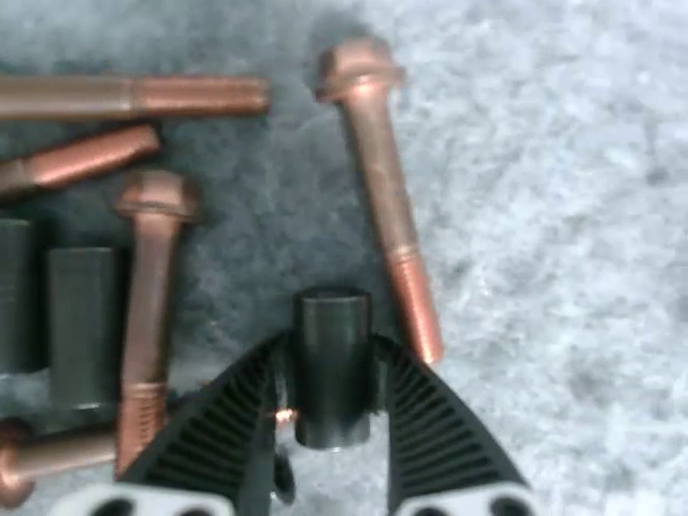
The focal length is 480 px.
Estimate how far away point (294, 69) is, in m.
0.110
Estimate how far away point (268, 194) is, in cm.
11.3
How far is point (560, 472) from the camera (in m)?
0.123
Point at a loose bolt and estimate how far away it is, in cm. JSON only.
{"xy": [381, 194], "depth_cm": 10.5}
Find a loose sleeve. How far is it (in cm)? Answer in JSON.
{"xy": [77, 324], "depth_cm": 10.3}
